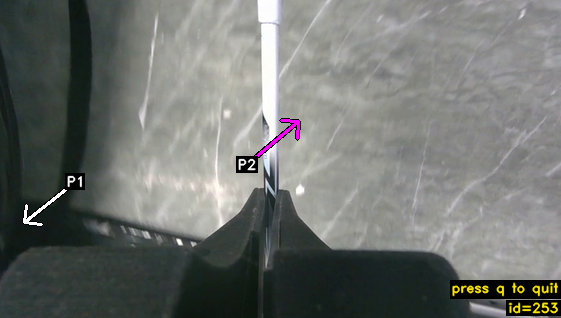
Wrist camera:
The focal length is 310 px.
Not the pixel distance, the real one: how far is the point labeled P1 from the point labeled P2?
0.323 metres.
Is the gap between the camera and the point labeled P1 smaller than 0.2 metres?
No.
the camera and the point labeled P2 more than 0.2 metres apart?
Yes.
